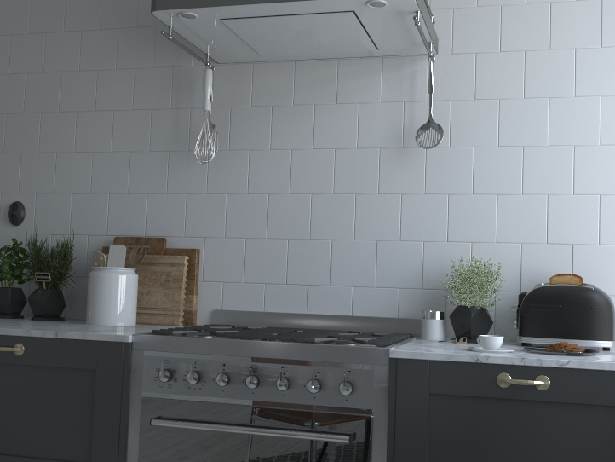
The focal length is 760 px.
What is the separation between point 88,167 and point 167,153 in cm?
35

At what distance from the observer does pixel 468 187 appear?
262 centimetres

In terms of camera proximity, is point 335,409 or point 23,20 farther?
point 23,20

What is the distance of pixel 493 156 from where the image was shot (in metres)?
2.60

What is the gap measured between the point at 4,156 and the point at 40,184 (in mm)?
214

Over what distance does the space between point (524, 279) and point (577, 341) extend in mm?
345

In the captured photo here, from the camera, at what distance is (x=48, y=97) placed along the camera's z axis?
313cm

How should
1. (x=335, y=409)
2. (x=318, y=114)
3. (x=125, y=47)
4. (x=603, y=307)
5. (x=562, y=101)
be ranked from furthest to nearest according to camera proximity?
(x=125, y=47), (x=318, y=114), (x=562, y=101), (x=603, y=307), (x=335, y=409)

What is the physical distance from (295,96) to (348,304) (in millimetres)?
799

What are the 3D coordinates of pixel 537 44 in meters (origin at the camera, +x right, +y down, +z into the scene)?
(0.79, -0.64, 2.58)

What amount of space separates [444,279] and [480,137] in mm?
509

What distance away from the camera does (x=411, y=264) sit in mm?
2652

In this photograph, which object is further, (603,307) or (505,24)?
(505,24)

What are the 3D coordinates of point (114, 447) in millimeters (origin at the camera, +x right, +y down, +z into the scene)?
(-568, 639, 2242)

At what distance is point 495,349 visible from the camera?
2.07 m

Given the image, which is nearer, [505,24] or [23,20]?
[505,24]

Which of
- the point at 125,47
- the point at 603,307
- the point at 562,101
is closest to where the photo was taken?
the point at 603,307

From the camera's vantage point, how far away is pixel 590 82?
8.29 ft

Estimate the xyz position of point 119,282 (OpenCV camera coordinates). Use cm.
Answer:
(-66, 18, 270)

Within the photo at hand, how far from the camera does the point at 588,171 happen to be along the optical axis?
2.51 meters

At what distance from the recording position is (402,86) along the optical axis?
8.89 ft

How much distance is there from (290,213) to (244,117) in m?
0.42

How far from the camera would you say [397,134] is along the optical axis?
270 centimetres
